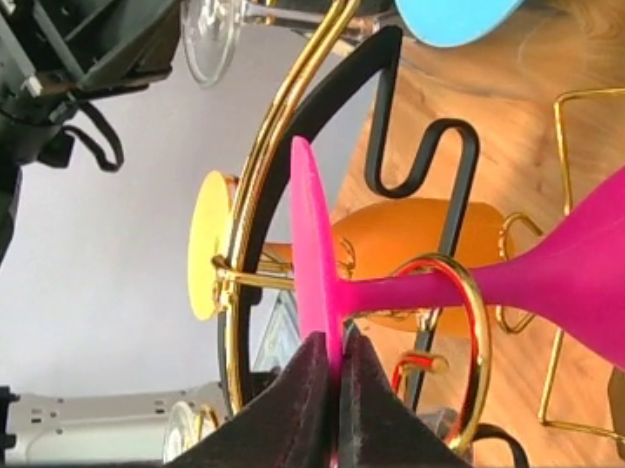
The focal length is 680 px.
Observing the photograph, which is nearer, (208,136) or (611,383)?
(611,383)

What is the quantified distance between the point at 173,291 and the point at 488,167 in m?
0.52

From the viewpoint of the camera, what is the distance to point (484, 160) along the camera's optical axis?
0.60 metres

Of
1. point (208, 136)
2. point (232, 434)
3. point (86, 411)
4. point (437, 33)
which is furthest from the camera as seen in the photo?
point (208, 136)

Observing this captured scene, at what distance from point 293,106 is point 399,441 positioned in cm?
17.9

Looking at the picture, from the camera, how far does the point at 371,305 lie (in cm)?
15.0

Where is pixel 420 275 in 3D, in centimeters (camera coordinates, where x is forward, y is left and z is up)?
(15.8, -2.6, -1.0)

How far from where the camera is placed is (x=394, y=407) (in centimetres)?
9.8

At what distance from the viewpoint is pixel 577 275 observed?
15.6cm

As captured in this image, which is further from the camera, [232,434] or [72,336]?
[72,336]

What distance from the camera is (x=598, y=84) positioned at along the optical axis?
48.6cm

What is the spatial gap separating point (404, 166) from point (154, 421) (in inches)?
14.25

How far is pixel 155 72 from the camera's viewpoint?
0.38 metres

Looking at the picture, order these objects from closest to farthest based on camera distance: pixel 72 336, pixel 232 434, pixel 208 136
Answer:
pixel 232 434 → pixel 208 136 → pixel 72 336

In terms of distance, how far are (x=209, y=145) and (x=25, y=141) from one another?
0.45m

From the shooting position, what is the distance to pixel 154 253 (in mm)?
918

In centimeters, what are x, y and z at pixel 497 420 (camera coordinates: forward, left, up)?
(52.6, -14.8, -14.9)

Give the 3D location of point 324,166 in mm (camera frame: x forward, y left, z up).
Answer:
(928, -18, 92)

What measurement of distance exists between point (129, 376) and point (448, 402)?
1.888 feet

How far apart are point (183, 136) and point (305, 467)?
2.646ft

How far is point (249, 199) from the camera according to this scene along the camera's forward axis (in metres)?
0.24

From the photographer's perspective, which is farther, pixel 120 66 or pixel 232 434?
pixel 120 66

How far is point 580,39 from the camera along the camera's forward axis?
1.679 feet
